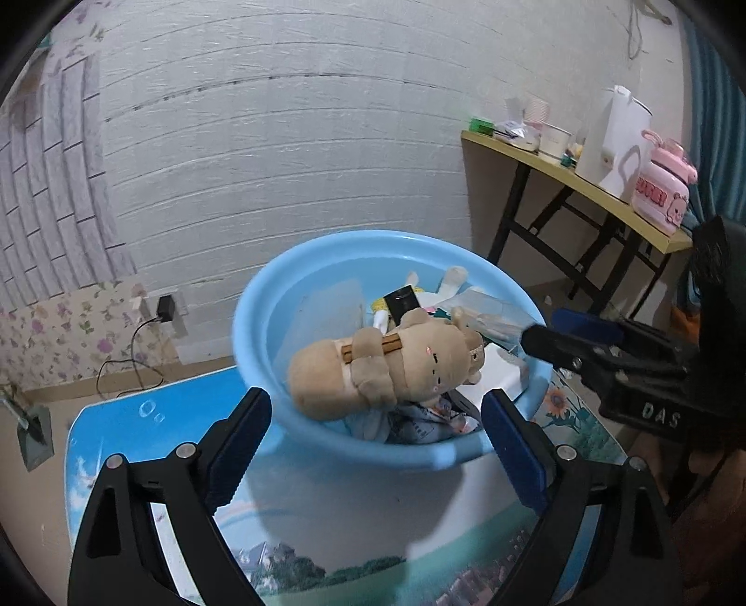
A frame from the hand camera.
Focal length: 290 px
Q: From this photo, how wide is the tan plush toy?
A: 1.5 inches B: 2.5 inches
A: A
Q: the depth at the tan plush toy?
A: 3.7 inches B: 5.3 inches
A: B
